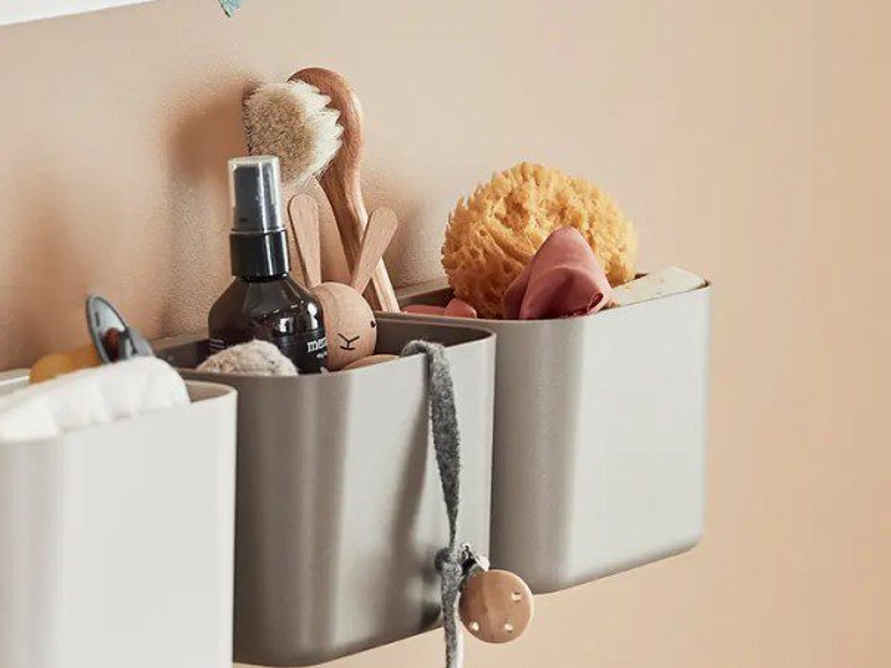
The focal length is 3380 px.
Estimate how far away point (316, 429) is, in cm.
124.8
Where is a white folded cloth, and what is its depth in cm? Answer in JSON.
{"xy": [58, 404], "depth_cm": 115.7}
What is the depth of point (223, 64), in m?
1.363
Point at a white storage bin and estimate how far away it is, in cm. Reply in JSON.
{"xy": [22, 569], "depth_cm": 114.2}
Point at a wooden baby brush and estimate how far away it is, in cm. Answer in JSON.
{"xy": [347, 177], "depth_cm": 138.8}
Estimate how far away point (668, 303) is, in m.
1.376
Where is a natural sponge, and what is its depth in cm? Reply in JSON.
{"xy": [525, 227], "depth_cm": 137.2}
